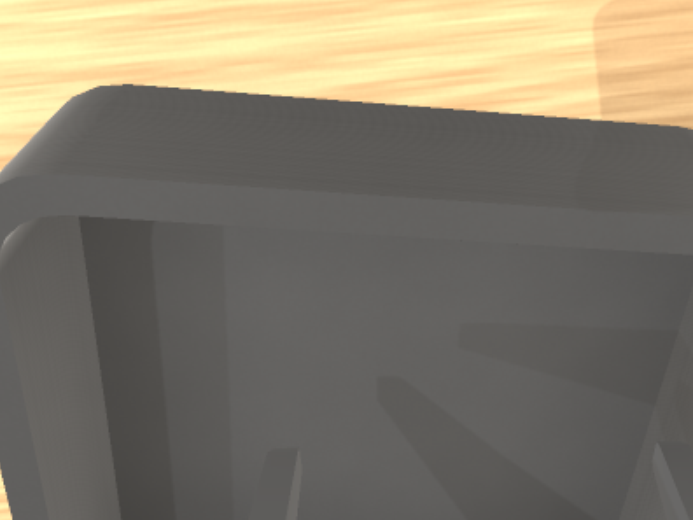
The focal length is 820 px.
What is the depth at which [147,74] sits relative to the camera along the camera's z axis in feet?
0.488

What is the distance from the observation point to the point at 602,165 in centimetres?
13.1

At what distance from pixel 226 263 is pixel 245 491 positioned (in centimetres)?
6.4

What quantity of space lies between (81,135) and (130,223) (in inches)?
1.32

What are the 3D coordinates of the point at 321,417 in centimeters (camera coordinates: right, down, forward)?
(-0.6, 3.6, 18.6)

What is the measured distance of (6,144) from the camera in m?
0.157

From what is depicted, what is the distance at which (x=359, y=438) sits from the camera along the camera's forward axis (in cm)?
18.9

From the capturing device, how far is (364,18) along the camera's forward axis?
0.464ft

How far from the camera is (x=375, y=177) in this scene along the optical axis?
0.123 meters

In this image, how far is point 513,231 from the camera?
120 millimetres

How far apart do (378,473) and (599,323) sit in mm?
64

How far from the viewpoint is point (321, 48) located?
0.144m

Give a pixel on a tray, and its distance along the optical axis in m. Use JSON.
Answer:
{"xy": [373, 333], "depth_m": 0.173}

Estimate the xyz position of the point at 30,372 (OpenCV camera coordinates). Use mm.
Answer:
(-53, 19, 143)

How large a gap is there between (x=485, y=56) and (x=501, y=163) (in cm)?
2.5

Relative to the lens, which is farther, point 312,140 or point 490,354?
point 490,354
